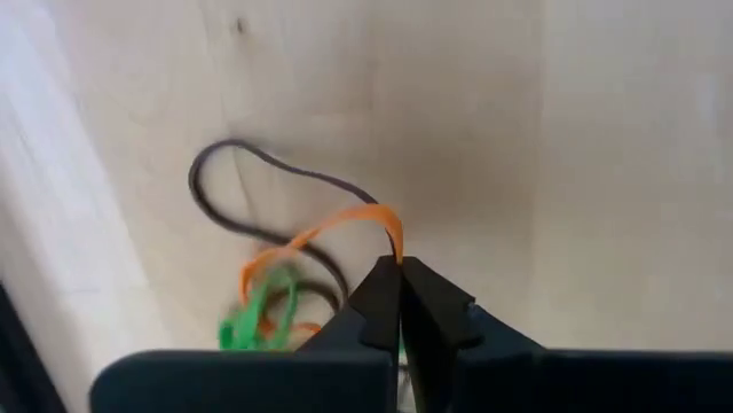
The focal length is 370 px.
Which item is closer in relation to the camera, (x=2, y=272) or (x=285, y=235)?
(x=285, y=235)

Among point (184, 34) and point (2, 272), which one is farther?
point (2, 272)

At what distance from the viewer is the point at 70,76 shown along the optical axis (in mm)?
120

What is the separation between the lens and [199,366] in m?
0.04

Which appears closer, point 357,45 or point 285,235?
point 357,45

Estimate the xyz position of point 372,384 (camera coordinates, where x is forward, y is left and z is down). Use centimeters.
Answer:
(3.5, 0.0, 1.7)

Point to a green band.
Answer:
(258, 321)

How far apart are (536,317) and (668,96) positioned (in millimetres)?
77

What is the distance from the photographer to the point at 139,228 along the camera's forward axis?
13.7 centimetres

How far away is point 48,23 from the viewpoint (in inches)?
4.52

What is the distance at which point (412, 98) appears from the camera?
109 mm

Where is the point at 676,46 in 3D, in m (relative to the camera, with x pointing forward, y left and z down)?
(0.096, -0.080, -0.043)

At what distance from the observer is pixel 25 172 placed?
0.441 ft

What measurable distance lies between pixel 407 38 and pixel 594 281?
3.84 inches

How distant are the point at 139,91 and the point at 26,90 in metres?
0.04

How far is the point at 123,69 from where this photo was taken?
0.12m

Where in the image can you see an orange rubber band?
(373, 212)

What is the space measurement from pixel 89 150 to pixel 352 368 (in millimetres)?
139

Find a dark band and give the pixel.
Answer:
(247, 188)

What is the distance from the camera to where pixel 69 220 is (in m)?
0.14
